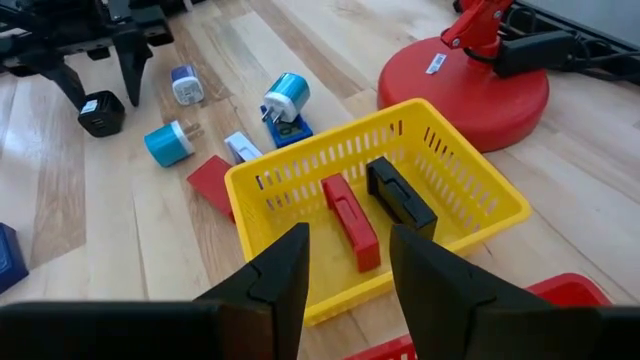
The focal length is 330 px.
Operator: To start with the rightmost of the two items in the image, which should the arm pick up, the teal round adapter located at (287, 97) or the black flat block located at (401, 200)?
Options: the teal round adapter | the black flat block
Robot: the black flat block
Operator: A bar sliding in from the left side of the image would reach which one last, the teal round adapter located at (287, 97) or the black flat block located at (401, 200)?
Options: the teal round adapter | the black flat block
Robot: the black flat block
